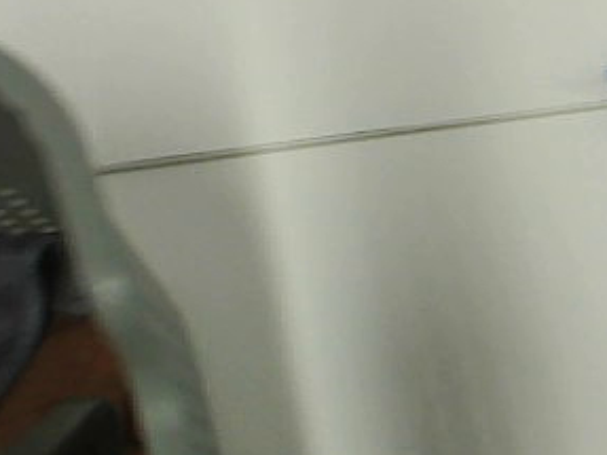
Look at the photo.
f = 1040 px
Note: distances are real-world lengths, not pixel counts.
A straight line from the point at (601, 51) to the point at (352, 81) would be 10.9 centimeters long.
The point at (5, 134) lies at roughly 25.8 centimeters from the camera.
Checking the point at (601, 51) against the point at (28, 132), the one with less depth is the point at (28, 132).
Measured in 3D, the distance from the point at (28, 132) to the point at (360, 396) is 22.2 centimeters.
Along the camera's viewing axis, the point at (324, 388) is 41.6 centimeters out.
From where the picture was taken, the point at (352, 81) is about 43.6 centimeters away.
